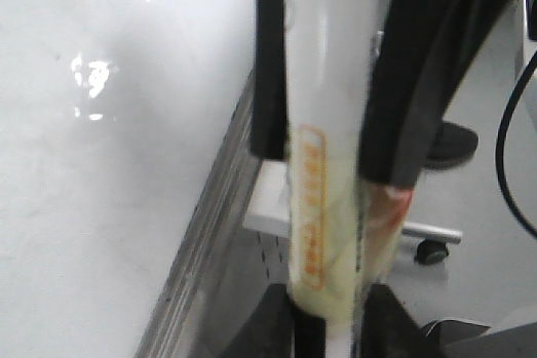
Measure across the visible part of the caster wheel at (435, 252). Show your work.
Physical size ≈ 7.2 cm
Opposite edges: (416, 252), (448, 252)
Size in pixels = 448 − 416 = 32 px
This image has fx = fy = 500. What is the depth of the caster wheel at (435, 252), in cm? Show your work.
Distance = focal length × physical size / size in pixels = 500 × 7.2 / 32 = 112.5 cm
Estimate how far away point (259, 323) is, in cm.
9.9
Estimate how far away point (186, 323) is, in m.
0.184
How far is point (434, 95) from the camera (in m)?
0.092
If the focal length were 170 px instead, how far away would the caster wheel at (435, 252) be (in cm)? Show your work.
Distance = focal length × physical size / size in pixels = 170 × 7.2 / 32 = 38.2 cm
